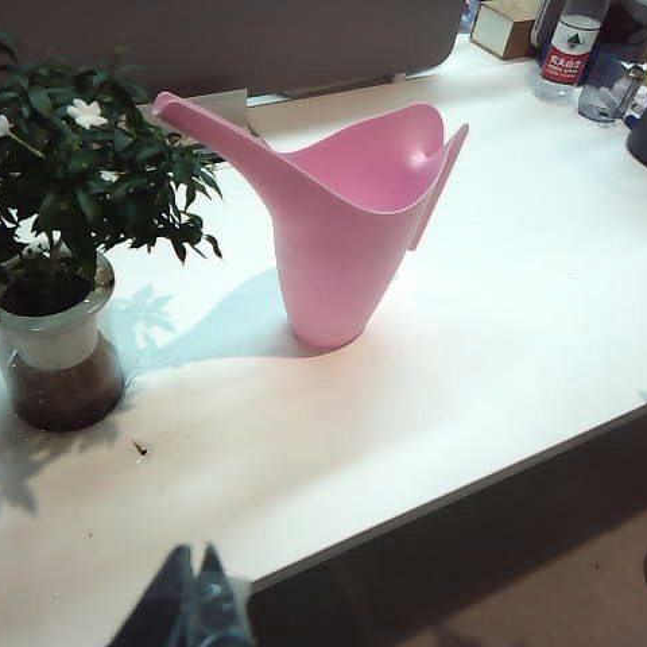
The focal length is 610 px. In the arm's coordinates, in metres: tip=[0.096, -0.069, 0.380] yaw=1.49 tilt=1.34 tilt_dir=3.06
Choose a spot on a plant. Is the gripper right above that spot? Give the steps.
Plant: pixel (59, 162)
Spot straight below the gripper: below the picture
Error right in the picture ≈ -0.107 m
Error up in the picture ≈ 0.279 m
Picture right, in the arm's axes = (cos(yaw), sin(yaw)) = (cos(1.49), sin(1.49)) = (0.081, 0.997)
Picture up, in the arm's axes = (-sin(yaw), cos(yaw)) = (-0.997, 0.081)
Move = error right × picture right + error up × picture up = -0.107 × (0.081, 0.997) + 0.279 × (-0.997, 0.081) = (-0.287, -0.084) m
Goal = tip + move = (0.096, -0.069) + (-0.287, -0.084) = (-0.191, -0.153) m
Length of the move = √((-0.287)² + (-0.084)²) = 0.299 m
Lined up (within 0.02 m)? 0.299 ≥ 0.02, so no
